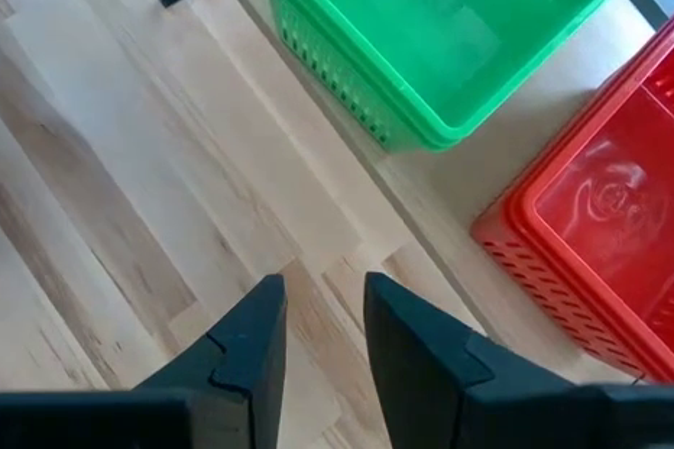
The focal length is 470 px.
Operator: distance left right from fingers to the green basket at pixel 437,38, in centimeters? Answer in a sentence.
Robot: Compared with the fingertips, the green basket at pixel 437,38 sits off to the side by 7.3 centimeters right.
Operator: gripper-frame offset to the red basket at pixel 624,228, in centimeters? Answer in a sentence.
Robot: The hand-frame displacement from the fingertips to the red basket at pixel 624,228 is 16.6 centimeters right, 3.6 centimeters down and 12.8 centimeters forward.
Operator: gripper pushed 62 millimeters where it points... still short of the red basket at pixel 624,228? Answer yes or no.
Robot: Yes.
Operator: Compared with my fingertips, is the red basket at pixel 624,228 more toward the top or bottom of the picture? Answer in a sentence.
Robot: The red basket at pixel 624,228 is nearer the top of the picture than the fingertips.
